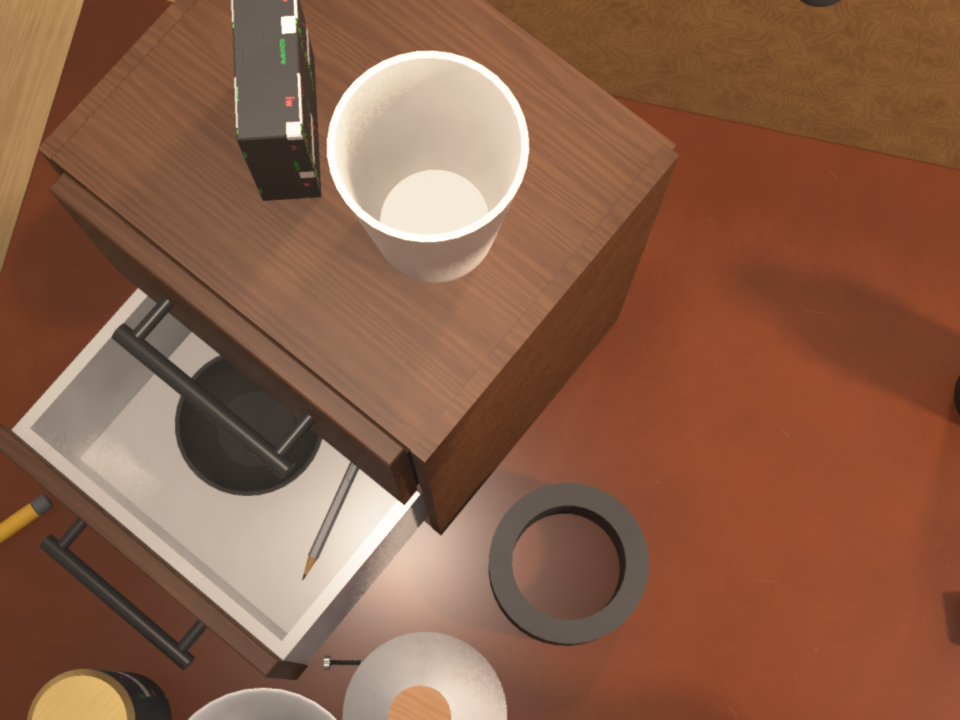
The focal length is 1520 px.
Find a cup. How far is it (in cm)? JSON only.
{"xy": [429, 160], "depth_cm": 75.1}
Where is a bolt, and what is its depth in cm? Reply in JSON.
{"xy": [338, 662], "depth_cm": 104.2}
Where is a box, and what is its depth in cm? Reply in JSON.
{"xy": [276, 98], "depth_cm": 68.1}
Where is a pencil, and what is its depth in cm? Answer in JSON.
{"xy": [331, 517], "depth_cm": 105.1}
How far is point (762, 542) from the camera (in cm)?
106.7
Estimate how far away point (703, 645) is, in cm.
105.1
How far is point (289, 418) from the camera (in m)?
1.069
